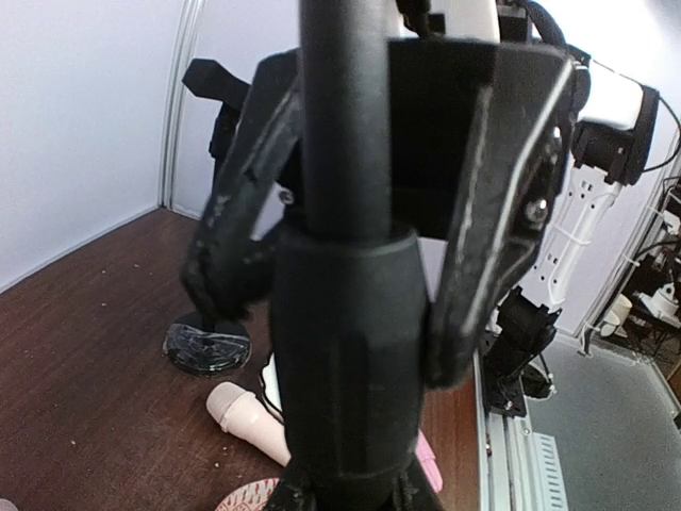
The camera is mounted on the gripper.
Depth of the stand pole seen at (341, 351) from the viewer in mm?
48

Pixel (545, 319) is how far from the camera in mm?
430

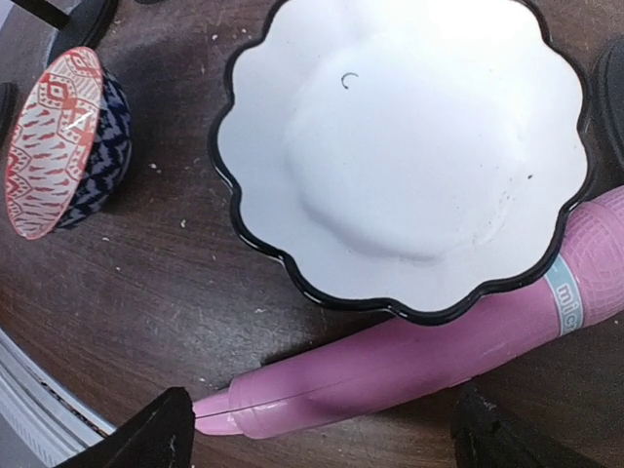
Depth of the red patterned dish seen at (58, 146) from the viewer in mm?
183

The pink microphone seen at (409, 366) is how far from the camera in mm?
101

